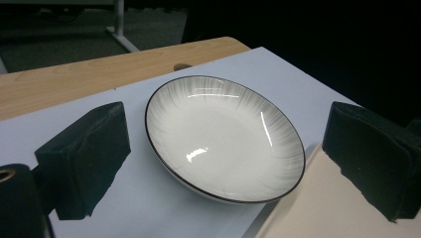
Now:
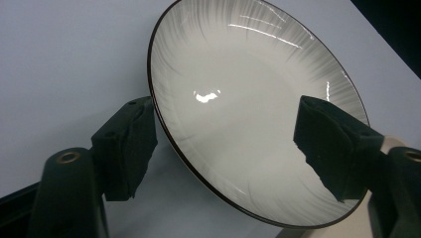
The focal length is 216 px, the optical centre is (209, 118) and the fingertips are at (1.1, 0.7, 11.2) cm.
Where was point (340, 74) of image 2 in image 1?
[272, 109]
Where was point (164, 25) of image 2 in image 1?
[151, 107]
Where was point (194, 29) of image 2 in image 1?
[169, 104]
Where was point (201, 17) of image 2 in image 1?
[172, 96]
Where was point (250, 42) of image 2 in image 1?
[209, 102]
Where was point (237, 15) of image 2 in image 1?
[195, 88]
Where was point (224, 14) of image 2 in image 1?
[187, 90]
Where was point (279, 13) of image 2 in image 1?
[223, 81]
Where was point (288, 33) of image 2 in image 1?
[232, 91]
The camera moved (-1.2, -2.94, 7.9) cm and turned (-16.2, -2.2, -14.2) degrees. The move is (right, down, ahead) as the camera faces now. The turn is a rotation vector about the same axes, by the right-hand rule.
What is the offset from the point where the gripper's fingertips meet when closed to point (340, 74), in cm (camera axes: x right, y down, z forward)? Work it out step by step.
In image 1: (272, 109)
Lens distortion: small
Corrected for the turn = (272, 109) rotated by (16.2, 2.2, 14.2) degrees = (292, 64)
Disparity in x = 292 - 340 = -48 px
Pixels from centre = 292 - 209 = 83 px
Depth = (focal length * move right - pixels from centre * move ahead) / disparity = (216 * (-1.2) - 83 * 7.9) / (-48) = (-259.2 - 655.7) / (-48) = -914.9 / (-48) = 19.1 cm
Right of the camera = (x - centre x) * depth / focal length = (340 - 209) * 19.1 / 216 = 11.6 cm
Down from the camera = (y - centre y) * depth / focal length = (74 - 118) * 19.1 / 216 = -3.9 cm
From the fingertips = (right, down, depth) - fingertips = (11.6, -3.9, 19.1) - (1.1, 0.7, 11.2) = (10.5, -4.6, 7.9) cm
Is that point where the fingertips would close? no
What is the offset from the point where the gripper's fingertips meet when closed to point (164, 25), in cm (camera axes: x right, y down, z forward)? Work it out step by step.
In image 1: (151, 107)
Lens distortion: small
Corrected for the turn = (151, 107) rotated by (16.2, 2.2, 14.2) degrees = (169, 30)
Disparity in x = 169 - 164 = 5 px, too small to triangulate
Depth by eye ≈ 13.4 cm
Right of the camera = (x - centre x) * depth / focal length = (164 - 209) * 13.4 / 216 = -2.8 cm
Down from the camera = (y - centre y) * depth / focal length = (25 - 118) * 13.4 / 216 = -5.8 cm
From the fingertips = (right, down, depth) - fingertips = (-2.8, -5.8, 13.4) - (1.1, 0.7, 11.2) = (-3.9, -6.5, 2.2) cm
Is that point where the fingertips would close? no
